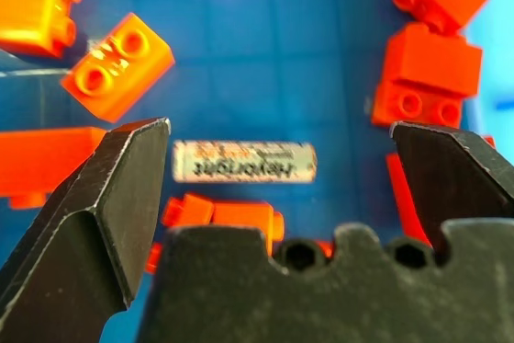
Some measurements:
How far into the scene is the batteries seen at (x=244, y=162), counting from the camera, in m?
0.120 m
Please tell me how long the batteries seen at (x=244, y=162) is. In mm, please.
48 mm
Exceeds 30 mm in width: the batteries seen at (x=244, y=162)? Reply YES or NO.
NO
